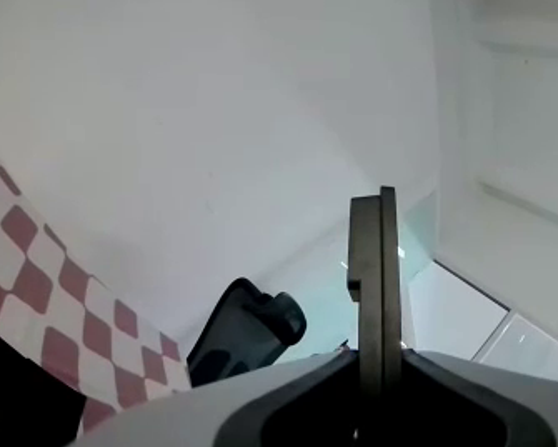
[request] Find how much deeper the surface at column 460, row 276 is than the surface at column 453, row 65 in this image. (Unit: metres)
[reply] 0.56
[request] Find how much deeper the surface at column 477, row 236 is than the surface at column 475, row 92 in this image. (Unit: metres)
[reply] 0.42
[request] Find how much deeper the surface at column 310, row 277 is than the surface at column 348, row 82 in this image. (Unit: metres)
[reply] 0.44
[request] Report the depth value at the surface at column 503, row 119. (Unit: metres)
[reply] 1.43
[request] If I drew a straight line from the surface at column 348, row 82 to the surface at column 453, row 65, how long would it be in metres?
[reply] 0.94
[request] Between the surface at column 503, row 119 and the surface at column 460, row 276, how far is it in metres?
[reply] 1.49
